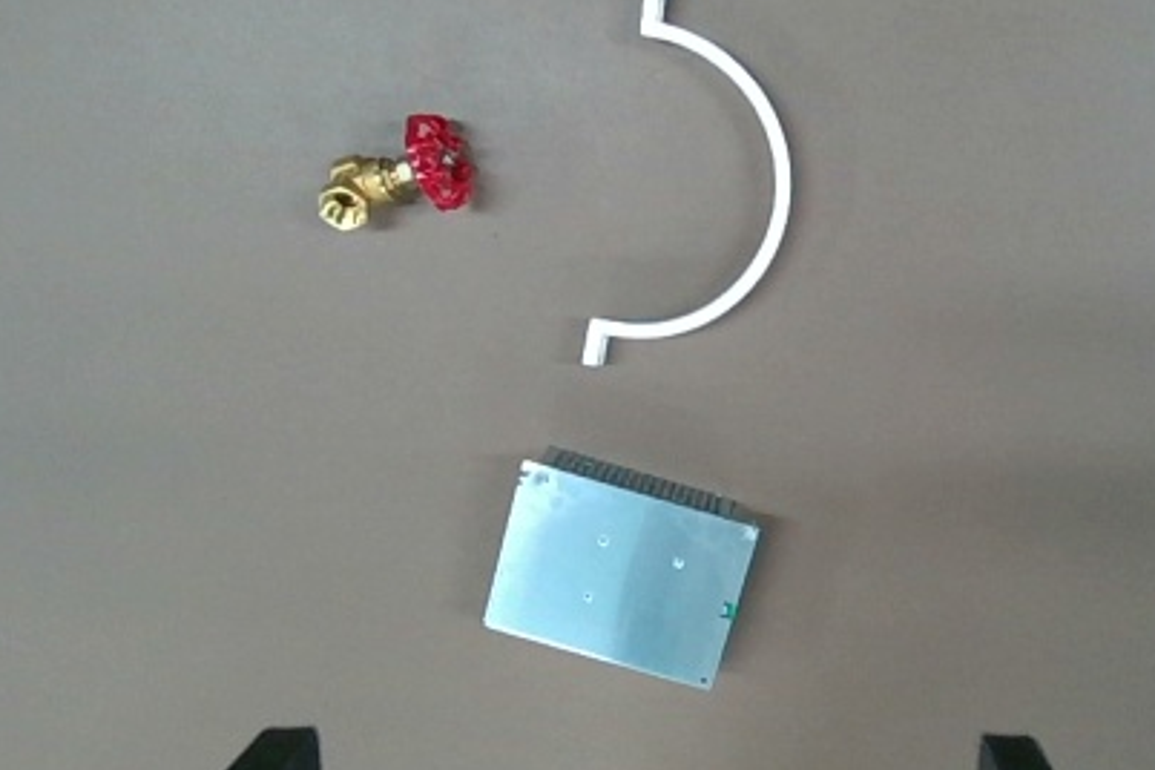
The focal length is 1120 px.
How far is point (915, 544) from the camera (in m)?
0.62
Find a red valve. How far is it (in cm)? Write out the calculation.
Position in the image: (438, 159)
Endpoints: (421, 117), (458, 204)
Apparent span = sqrt((458 - 421)^2 + (204 - 117)^2) = 95 px
True span ≈ 4.7 cm
Distance = focal length * true span / apparent span = 1120 * 4.7 / 95 = 55.4 cm
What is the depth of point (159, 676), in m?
0.66
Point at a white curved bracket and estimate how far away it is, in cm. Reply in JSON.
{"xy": [604, 331], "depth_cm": 58.6}
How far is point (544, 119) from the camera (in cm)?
58.9
